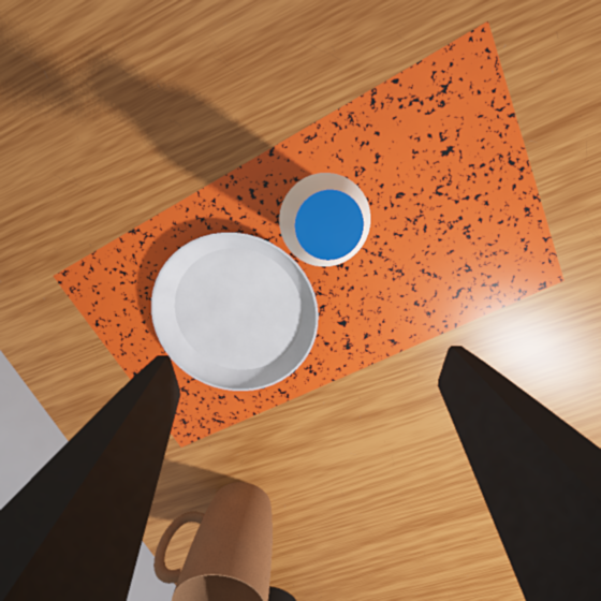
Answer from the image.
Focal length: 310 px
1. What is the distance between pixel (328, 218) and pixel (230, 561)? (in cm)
31 centimetres.
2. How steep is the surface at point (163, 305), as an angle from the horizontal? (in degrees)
46 degrees.
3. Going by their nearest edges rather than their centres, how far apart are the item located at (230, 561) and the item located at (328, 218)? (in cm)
28 centimetres.
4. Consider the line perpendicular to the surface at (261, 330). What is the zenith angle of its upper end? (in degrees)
0 degrees.
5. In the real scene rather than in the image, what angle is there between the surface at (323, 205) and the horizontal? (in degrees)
0 degrees.
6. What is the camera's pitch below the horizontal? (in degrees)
73 degrees.
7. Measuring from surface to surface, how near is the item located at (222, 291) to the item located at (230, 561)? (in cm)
13 centimetres.
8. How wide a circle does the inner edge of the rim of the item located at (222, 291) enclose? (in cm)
15 centimetres.
